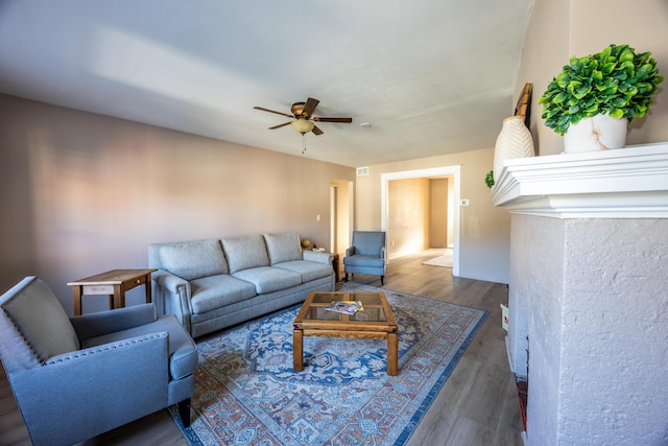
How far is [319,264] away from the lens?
3727 mm

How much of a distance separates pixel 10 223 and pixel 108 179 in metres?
0.82

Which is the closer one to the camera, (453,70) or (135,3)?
(135,3)

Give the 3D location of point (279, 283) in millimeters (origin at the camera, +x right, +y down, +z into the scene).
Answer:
(-676, 746, 3000)

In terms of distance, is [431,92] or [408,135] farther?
[408,135]

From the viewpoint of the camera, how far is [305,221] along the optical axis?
4.92 meters

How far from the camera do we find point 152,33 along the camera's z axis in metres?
1.52

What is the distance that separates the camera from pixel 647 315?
2.20 feet

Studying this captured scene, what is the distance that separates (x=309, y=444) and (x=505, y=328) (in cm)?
222

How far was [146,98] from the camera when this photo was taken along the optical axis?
234 centimetres

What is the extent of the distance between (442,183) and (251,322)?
772 cm

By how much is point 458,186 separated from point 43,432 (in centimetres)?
543

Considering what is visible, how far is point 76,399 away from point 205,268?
1.88m

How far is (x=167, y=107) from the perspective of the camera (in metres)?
2.52

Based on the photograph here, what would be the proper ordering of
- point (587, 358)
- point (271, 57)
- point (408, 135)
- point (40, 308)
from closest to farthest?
point (587, 358)
point (40, 308)
point (271, 57)
point (408, 135)

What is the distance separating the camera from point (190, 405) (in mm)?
1577

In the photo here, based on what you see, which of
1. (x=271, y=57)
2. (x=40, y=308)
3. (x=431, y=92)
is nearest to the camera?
(x=40, y=308)

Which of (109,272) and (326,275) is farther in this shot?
(326,275)

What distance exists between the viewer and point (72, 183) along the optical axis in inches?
99.6

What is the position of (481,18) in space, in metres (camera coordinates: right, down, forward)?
(0.86, -1.19, 1.42)

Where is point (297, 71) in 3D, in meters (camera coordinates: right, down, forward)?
(-0.28, -1.20, 1.92)

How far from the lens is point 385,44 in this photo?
5.39 feet

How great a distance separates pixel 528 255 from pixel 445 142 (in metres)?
3.05
